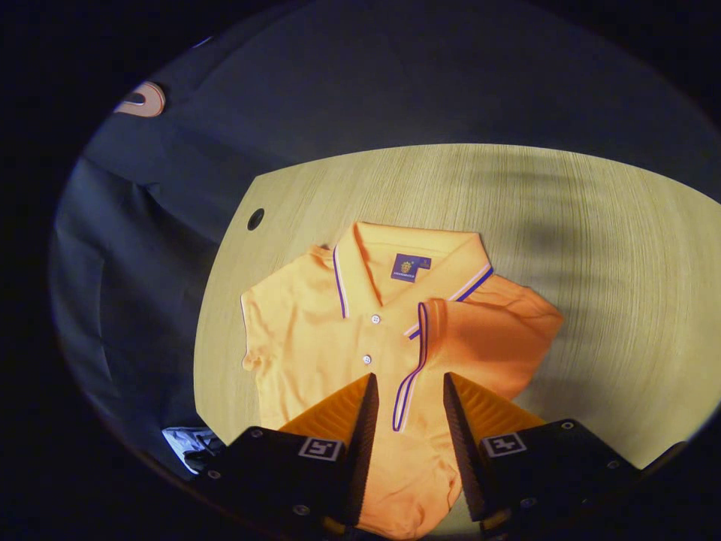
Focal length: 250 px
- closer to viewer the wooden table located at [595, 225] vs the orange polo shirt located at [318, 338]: wooden table
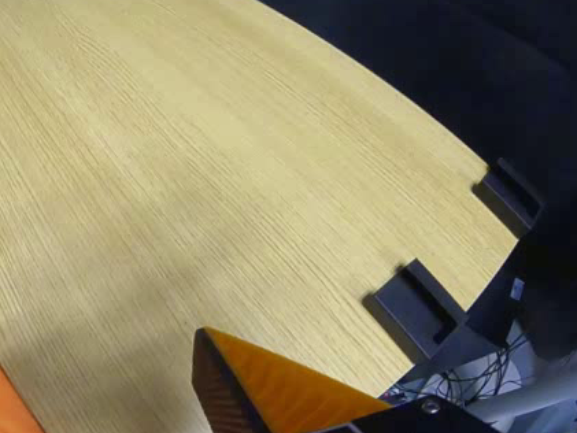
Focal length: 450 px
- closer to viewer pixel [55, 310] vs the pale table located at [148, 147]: pixel [55, 310]
